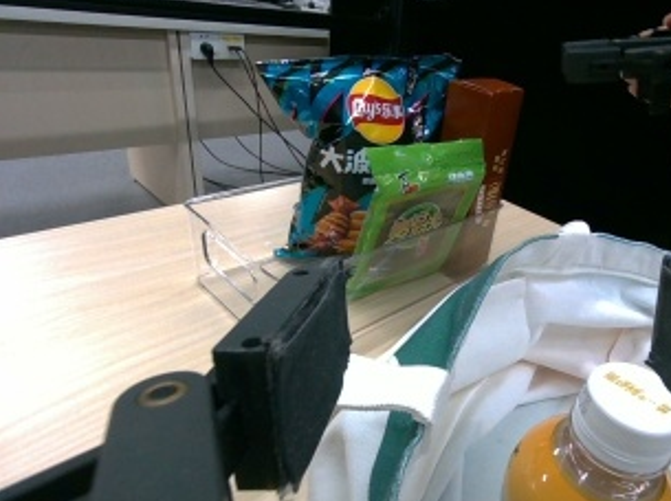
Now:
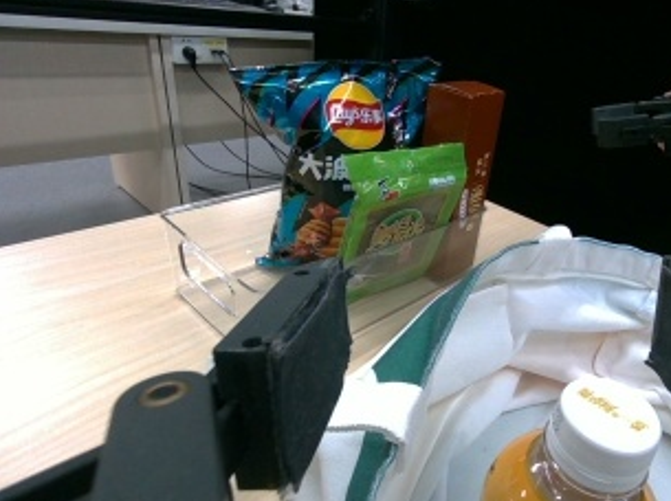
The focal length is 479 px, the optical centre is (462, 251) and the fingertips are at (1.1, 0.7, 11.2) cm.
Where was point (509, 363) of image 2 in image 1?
[524, 357]
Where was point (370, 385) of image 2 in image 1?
[394, 368]
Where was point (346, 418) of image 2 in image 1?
[371, 399]
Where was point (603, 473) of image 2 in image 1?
[630, 453]
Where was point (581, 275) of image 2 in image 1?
[598, 271]
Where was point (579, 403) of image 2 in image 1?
[606, 385]
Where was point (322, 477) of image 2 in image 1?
[346, 458]
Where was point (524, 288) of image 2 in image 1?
[542, 283]
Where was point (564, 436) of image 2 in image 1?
[591, 417]
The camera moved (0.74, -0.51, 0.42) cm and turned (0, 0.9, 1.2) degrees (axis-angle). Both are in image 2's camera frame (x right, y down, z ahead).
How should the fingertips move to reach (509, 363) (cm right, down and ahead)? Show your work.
Same point in image 1: (524, 357)
Lens distortion: small
Without the rotation = (524, 357) rotated by (0, -0.9, -1.2) degrees = (519, 356)
Disparity in x = 519 - 509 = 10 px
Pixels from centre = 519 - 462 = 57 px
Depth = (focal length × move right - pixels from centre × move ahead) / disparity = (479 × 0.74 - 57 × 0.42) / 10 = (354.46 - 23.94) / 10 = 330.52 / 10 = 33.1 cm
Right of the camera = (x - centre x) × depth / focal length = (509 - 462) × 33.1 / 479 = 3.2 cm
Down from the camera = (y - centre y) × depth / focal length = (363 - 251) × 33.1 / 479 = 7.7 cm
From the fingertips = (right, down, depth) - fingertips = (3.2, 7.7, 33.1) - (1.1, 0.7, 11.2) = (2.1, 7.0, 21.9) cm
Between the fingers? no
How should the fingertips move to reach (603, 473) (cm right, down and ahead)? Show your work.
Same point in image 1: (630, 453)
Lens distortion: small
Without the rotation = (630, 453) rotated by (0, -0.9, -1.2) degrees = (626, 448)
Disparity in y = 448 - 473 = -25 px
Pixels from centre = 448 - 251 = 197 px
Depth = (focal length × move down - pixels from centre × move ahead) / disparity = (479 × (-0.51) - 197 × 0.42) / (-25) = (-244.29 - 82.74) / (-25) = -327.03 / (-25) = 13.1 cm
Right of the camera = (x - centre x) × depth / focal length = (603 - 462) × 13.1 / 479 = 3.9 cm
Down from the camera = (y - centre y) × depth / focal length = (473 - 251) × 13.1 / 479 = 6.1 cm
From the fingertips = (right, down, depth) - fingertips = (3.9, 6.1, 13.1) - (1.1, 0.7, 11.2) = (2.8, 5.4, 1.9) cm
Between the fingers? no
